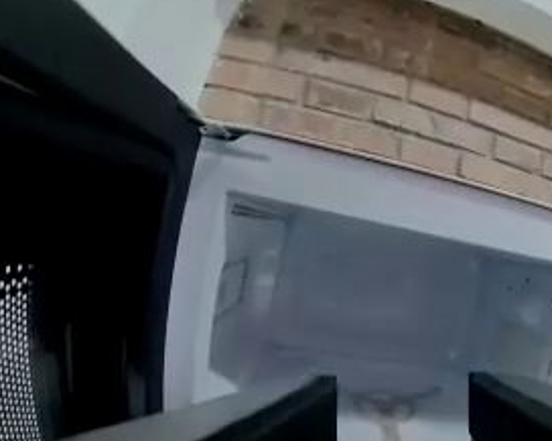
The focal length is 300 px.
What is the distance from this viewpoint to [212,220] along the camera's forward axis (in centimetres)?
15.6

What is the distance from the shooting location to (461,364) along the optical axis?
13.65 inches

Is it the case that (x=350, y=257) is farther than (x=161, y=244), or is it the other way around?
(x=350, y=257)

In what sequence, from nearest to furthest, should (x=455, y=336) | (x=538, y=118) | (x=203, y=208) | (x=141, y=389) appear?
(x=141, y=389), (x=203, y=208), (x=455, y=336), (x=538, y=118)

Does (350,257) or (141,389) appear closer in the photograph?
(141,389)

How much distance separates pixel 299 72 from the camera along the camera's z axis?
0.520m

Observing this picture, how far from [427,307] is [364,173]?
1.084 feet

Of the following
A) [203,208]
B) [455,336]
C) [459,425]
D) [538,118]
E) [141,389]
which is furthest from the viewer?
[538,118]

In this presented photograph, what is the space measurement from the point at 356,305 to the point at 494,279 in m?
0.195

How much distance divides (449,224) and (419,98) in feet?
1.461

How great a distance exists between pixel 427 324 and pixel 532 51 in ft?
2.026

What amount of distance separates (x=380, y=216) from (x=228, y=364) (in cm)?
20.7

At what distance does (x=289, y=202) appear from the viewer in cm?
14.9

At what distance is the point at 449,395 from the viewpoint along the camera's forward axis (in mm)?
287

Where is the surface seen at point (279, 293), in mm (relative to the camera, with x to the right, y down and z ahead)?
(2, 97, 416)

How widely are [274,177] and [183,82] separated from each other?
0.423m

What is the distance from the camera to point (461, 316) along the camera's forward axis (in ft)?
1.222

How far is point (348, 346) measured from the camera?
15.88 inches

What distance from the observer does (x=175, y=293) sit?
152mm

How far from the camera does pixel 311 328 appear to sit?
0.414 metres

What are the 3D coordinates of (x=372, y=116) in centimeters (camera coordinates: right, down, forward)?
(15.6, -18.1, 49.7)

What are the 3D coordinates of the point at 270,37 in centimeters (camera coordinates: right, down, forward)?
(-2.7, -32.8, 53.2)

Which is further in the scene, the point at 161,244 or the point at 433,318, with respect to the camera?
the point at 433,318
